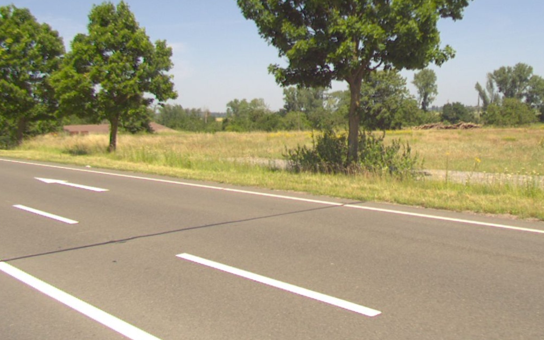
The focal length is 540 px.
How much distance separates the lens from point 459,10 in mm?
15483

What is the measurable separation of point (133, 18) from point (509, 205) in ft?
72.6

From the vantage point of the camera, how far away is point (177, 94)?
1060 inches

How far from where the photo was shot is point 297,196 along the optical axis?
11.1 meters

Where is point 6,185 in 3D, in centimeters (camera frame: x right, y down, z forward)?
(-674, 34, 1503)

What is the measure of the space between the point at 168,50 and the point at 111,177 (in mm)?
12561

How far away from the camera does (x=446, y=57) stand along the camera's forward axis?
47.7ft

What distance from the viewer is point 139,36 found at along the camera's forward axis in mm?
26337

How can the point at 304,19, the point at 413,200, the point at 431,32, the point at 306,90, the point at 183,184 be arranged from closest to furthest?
the point at 413,200, the point at 431,32, the point at 183,184, the point at 304,19, the point at 306,90

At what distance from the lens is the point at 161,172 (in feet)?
57.6

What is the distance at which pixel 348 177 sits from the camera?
13502 millimetres

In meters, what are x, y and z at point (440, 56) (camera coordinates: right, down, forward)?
(4.79, -3.12, 14.61)

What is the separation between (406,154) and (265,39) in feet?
17.8

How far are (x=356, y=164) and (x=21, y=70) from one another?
30.5 meters

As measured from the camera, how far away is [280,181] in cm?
1397

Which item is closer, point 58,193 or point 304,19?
point 58,193

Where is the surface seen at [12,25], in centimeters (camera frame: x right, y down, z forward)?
(-1693, -935, 3750)

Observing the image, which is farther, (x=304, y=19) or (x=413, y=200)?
(x=304, y=19)

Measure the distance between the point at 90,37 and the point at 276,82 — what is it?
15.1 metres

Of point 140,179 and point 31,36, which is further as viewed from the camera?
point 31,36

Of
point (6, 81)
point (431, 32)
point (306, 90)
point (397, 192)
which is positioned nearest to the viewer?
point (397, 192)

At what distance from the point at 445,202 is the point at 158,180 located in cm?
847

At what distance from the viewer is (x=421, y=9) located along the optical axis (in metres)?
12.9
